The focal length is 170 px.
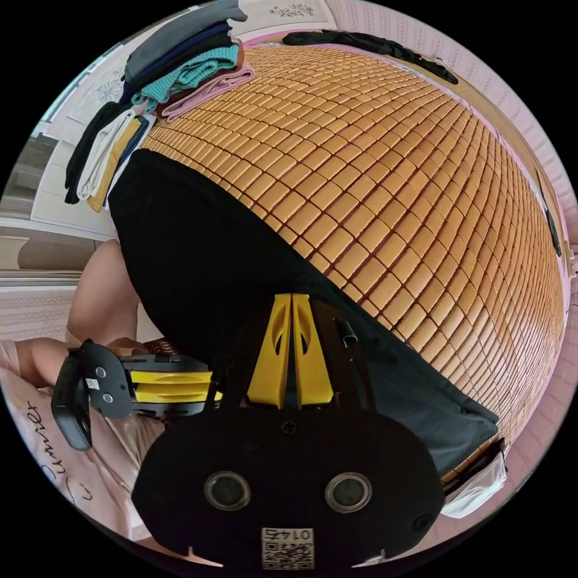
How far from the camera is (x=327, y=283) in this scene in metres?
0.18

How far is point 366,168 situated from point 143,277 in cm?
36.1

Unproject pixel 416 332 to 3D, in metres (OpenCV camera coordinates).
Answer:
(0.152, 0.044, 0.163)

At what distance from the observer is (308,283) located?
0.18m

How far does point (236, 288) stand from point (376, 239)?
0.554ft

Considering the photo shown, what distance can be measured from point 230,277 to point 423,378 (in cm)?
26.6

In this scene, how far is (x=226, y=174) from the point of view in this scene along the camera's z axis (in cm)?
20.3

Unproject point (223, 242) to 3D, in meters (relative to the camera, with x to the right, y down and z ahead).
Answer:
(-0.074, -0.060, 0.186)

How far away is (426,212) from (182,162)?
0.40 metres

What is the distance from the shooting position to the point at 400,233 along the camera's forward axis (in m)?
0.17

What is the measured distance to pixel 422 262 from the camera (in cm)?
16.3

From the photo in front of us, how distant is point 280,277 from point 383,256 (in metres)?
0.12

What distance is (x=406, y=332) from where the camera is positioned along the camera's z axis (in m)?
0.17

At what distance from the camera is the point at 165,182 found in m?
0.20

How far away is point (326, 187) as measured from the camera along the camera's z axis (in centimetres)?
18.2

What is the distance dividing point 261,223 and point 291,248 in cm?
4.7

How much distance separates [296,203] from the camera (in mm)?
187

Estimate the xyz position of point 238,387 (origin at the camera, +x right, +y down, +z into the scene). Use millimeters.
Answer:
(-20, 38, 61)
